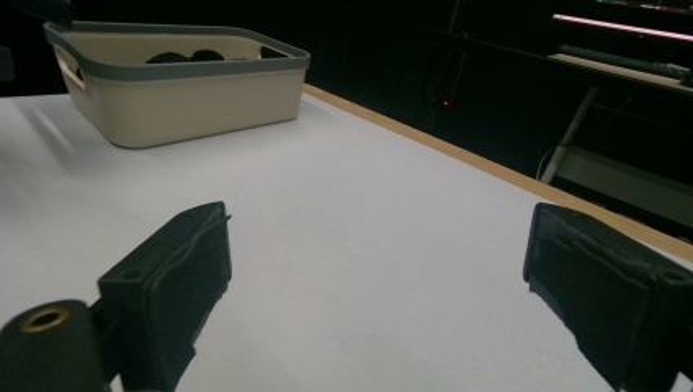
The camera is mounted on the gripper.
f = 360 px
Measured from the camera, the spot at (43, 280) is 0.218 m away.
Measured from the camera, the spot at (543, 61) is 1.002 m away.
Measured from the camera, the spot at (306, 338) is 0.213 m away.
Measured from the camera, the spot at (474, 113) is 1.902 m away.
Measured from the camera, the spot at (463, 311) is 0.254 m away.
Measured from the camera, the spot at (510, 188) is 0.435 m away.
